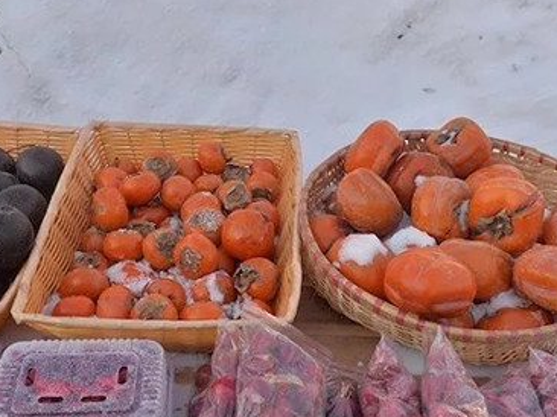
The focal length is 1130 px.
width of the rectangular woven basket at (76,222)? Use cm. about 25.6cm
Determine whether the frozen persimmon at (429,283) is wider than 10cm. no
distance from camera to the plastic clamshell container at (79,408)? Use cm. about 92.2cm
